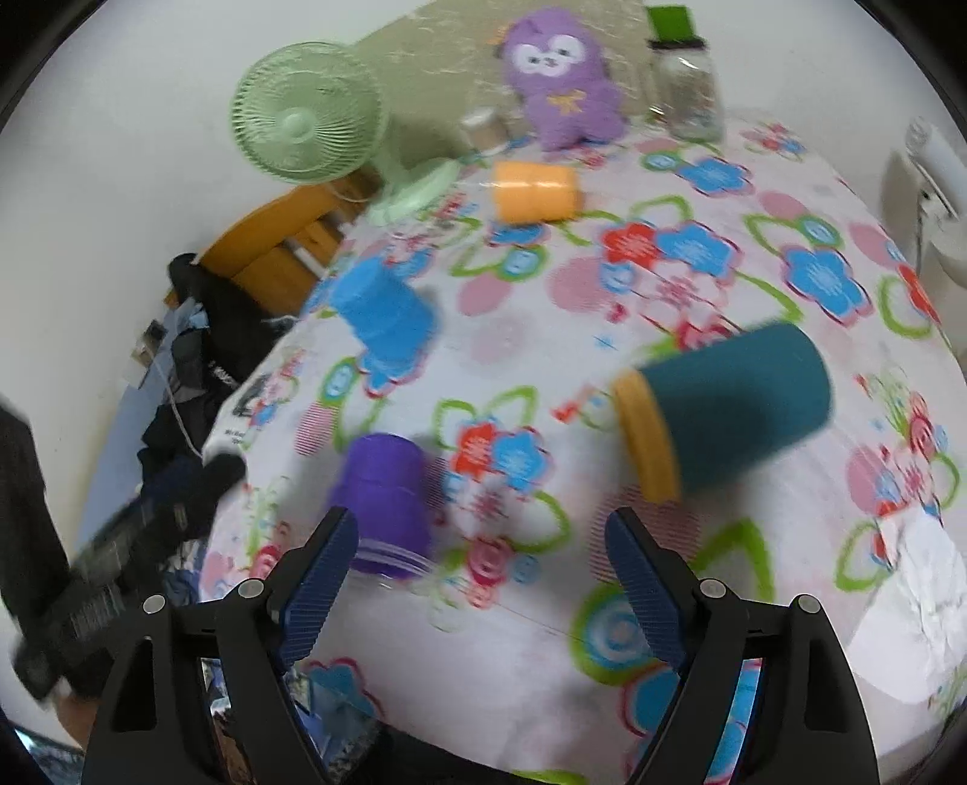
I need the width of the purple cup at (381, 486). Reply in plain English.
Looks like 5.1 cm.
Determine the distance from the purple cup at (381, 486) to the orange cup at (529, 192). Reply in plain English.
Estimated: 27.1 cm.
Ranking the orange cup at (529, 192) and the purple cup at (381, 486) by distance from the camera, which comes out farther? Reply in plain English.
The orange cup is the more distant one.
